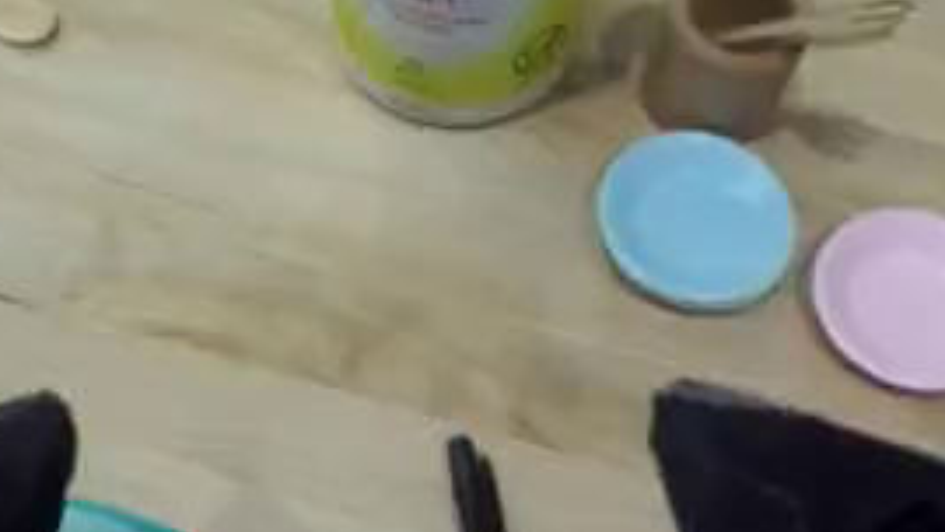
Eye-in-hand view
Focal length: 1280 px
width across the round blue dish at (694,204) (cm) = 7.7
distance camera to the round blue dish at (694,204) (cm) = 52.1
